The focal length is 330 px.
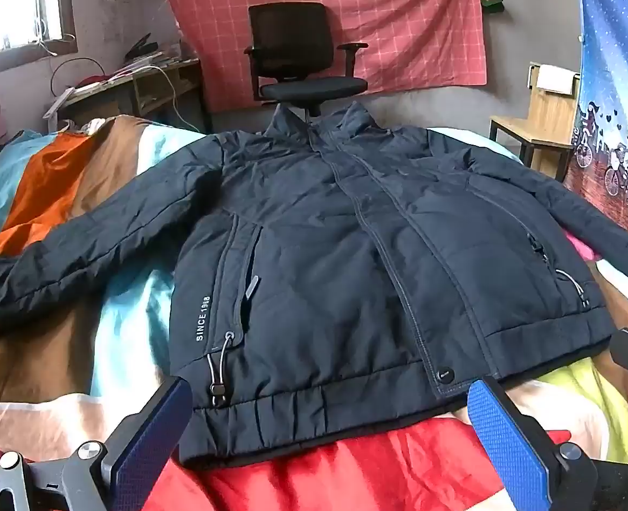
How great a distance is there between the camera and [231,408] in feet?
0.691

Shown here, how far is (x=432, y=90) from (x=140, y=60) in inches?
68.53

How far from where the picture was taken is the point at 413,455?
0.191 meters

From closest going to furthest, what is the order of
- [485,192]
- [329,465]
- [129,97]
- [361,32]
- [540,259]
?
[329,465], [540,259], [485,192], [129,97], [361,32]

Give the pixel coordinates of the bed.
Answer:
(28, 407)

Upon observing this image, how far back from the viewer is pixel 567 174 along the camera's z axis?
1051 mm

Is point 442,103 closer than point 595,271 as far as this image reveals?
No

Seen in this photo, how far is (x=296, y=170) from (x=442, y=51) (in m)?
1.945

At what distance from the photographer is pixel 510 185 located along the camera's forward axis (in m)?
0.436

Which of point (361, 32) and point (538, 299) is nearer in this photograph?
point (538, 299)

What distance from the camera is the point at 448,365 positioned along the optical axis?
224mm

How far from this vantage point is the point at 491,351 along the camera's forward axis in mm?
223

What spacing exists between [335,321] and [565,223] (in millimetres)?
410

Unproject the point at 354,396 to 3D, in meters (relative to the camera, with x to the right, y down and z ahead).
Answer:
(0.028, 0.098, 0.217)

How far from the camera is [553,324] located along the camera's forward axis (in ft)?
0.784

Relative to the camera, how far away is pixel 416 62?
1.806 m

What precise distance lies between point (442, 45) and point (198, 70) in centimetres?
151.3

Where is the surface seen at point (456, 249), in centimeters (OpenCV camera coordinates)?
(13.3, -0.7, 29.2)

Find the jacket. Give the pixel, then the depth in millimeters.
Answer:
[352,256], 312 millimeters
